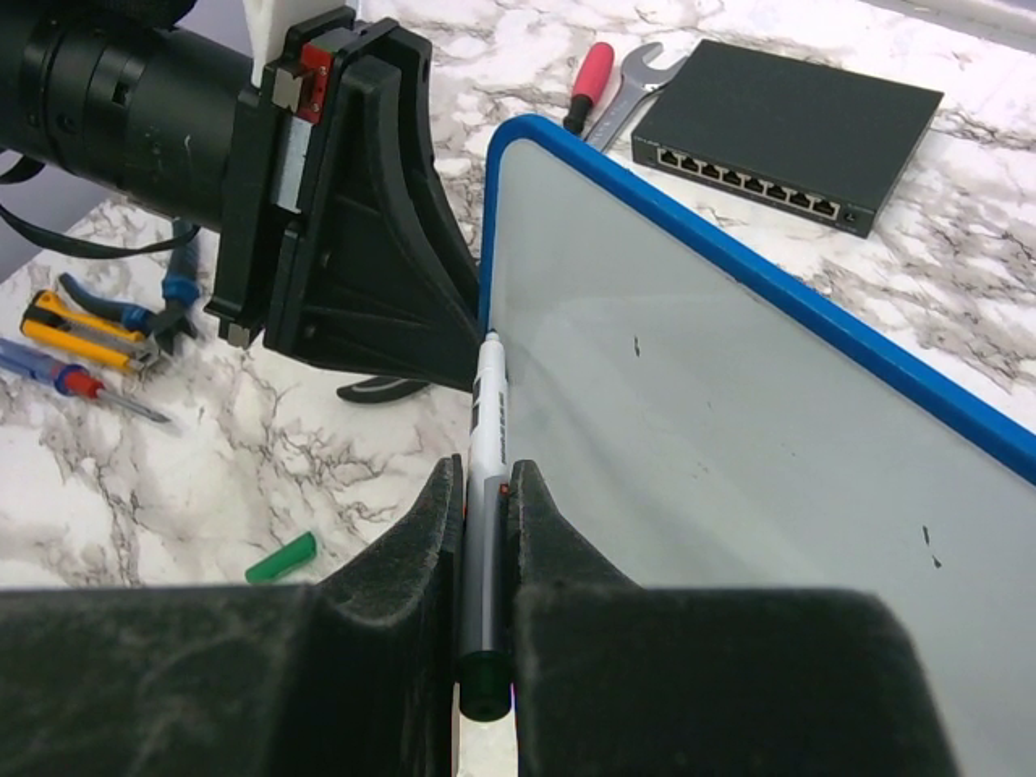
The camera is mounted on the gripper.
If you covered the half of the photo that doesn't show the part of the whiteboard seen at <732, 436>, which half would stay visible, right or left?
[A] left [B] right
B
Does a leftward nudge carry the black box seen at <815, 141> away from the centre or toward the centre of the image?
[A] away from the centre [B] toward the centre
B
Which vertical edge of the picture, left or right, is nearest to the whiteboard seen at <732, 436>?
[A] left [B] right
B
